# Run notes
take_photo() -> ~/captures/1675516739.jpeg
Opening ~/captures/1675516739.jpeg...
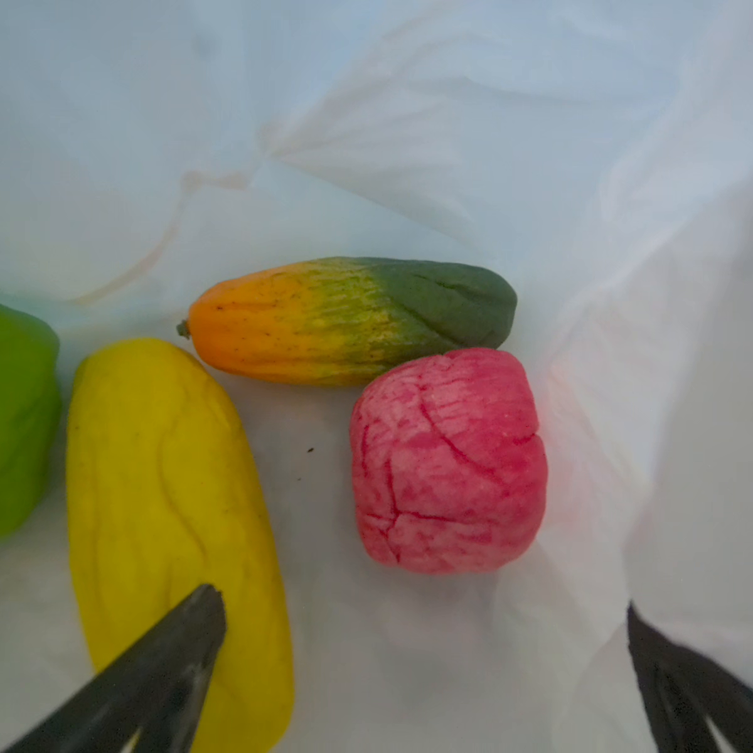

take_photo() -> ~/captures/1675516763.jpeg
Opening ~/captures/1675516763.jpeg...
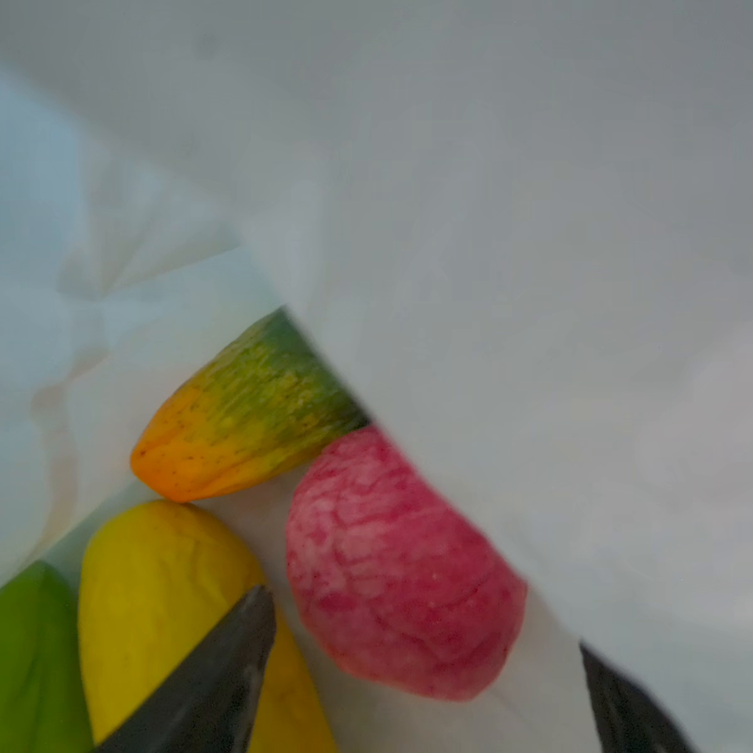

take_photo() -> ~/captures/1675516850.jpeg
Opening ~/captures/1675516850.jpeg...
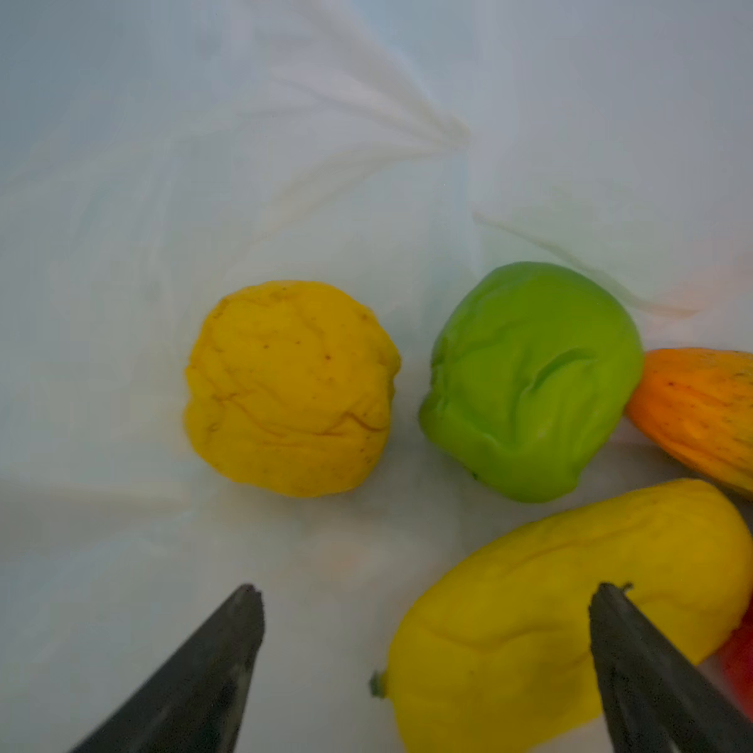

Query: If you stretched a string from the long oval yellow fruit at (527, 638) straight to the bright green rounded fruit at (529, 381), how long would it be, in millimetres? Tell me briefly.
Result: 64mm or so.
